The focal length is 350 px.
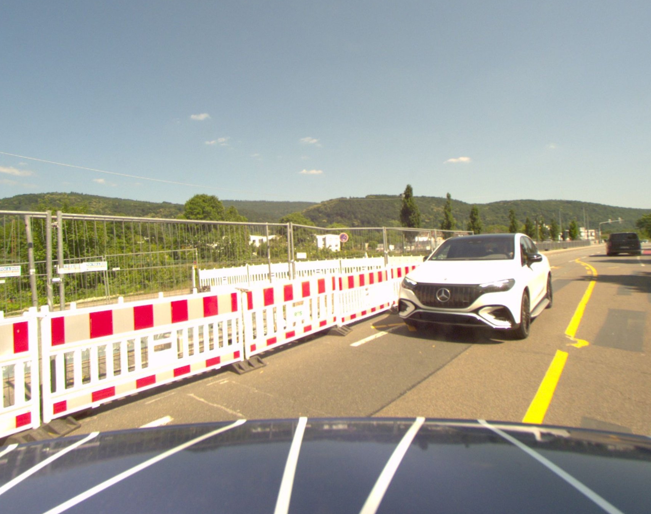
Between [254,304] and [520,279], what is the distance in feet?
13.6

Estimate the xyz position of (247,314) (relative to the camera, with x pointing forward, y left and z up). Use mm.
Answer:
(4716, 1083, -773)

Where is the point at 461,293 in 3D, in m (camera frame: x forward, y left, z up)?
(5.66, -2.12, -0.56)

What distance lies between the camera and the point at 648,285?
12.0 m

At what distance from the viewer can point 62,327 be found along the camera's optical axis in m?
10.9

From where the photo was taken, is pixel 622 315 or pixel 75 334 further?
pixel 622 315

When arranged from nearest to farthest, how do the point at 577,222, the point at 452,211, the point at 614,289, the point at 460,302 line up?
the point at 460,302
the point at 614,289
the point at 452,211
the point at 577,222

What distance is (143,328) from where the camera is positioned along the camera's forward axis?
3508mm

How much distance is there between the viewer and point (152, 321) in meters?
3.56

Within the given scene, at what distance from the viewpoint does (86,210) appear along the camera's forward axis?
713 inches

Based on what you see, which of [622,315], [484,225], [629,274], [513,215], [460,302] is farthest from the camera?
[513,215]

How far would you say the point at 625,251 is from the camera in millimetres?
28700

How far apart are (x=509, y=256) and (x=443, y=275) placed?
2.09m

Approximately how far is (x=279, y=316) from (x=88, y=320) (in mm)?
9899

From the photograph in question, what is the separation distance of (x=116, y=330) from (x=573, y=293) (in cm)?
1179

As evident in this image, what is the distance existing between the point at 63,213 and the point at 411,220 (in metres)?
21.6

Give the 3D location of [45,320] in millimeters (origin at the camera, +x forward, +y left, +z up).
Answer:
(11787, 9961, -2246)

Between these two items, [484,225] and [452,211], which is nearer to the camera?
[452,211]

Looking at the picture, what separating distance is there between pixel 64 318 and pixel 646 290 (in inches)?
742

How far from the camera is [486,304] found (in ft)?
17.5

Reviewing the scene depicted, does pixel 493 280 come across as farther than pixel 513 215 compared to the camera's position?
No

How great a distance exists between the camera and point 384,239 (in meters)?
8.67

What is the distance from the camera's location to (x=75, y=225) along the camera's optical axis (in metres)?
16.4
